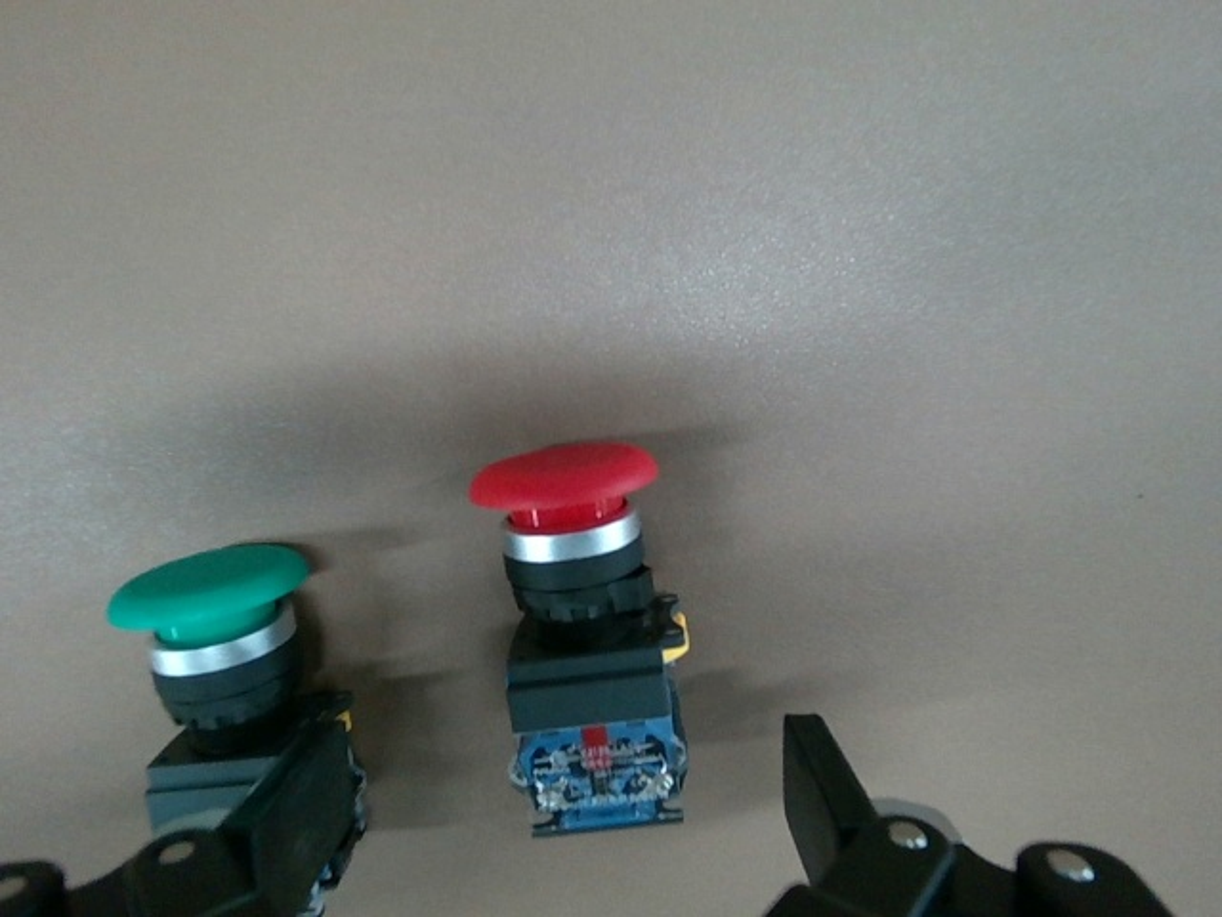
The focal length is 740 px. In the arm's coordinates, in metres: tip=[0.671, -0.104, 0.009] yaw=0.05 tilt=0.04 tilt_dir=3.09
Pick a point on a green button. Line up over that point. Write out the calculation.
Green button: at (207, 597)
Spot straight below the gripper: (566, 730)
Offset right in the picture ~ -0.073 m
Offset up in the picture ~ 0.034 m
Picture right, in the arm's axes = (cos(yaw), sin(yaw)) = (cos(0.05), sin(0.05)) = (0.999, 0.050)
Picture up, in the arm's axes = (-sin(yaw), cos(yaw)) = (-0.050, 0.999)
Move = offset right * picture right + offset up * picture up = -0.073 * (0.999, 0.050) + 0.034 * (-0.050, 0.999) = (-0.075, 0.030) m
Target = tip + move = (0.671, -0.104) + (-0.075, 0.030) = (0.596, -0.074) m
Distance to move = sqrt((-0.075)**2 + 0.030**2) = 0.081 m
Lined up already (within 0.02 m)? 0.081 >= 0.02, so no
